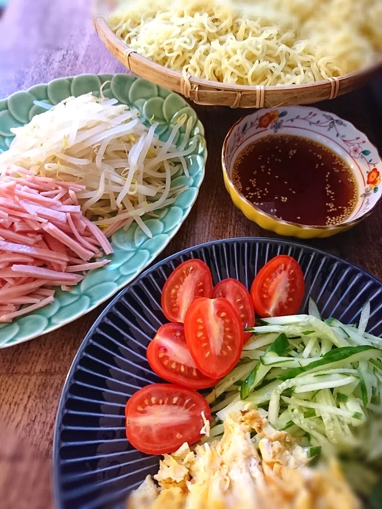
width across the pink ham strip at 46,274: 0.5 cm.
farther of the halved cherry tomato at 164,418 and the pink ham strip at 46,274: The pink ham strip.
estimated width of the halved cherry tomato at 164,418: 3.0 cm.
distance from the halved cherry tomato at 164,418 to the pink ham strip at 46,274: 9.7 cm.
